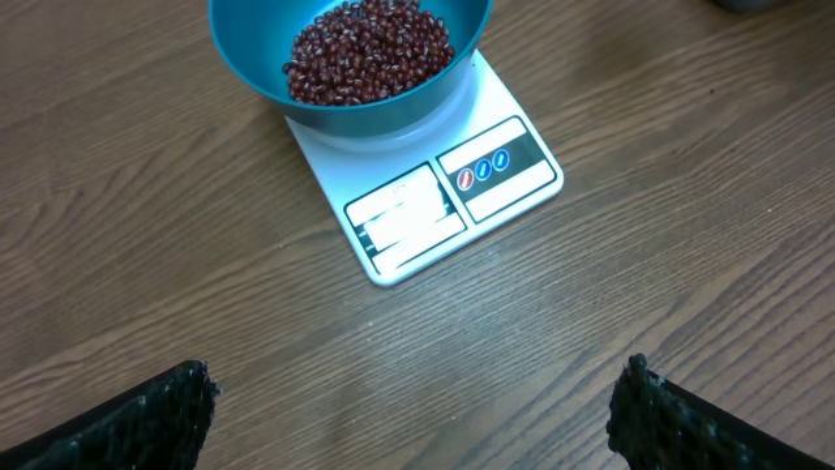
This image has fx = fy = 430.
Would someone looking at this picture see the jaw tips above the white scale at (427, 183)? no
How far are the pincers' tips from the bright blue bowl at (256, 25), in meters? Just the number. 0.274
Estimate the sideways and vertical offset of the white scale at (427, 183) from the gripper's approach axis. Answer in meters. 0.006 to the right, 0.025 down
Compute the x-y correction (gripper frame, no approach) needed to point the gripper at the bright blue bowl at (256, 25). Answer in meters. 0.108 to the left, 0.075 up
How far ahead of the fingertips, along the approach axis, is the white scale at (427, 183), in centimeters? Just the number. 20.9
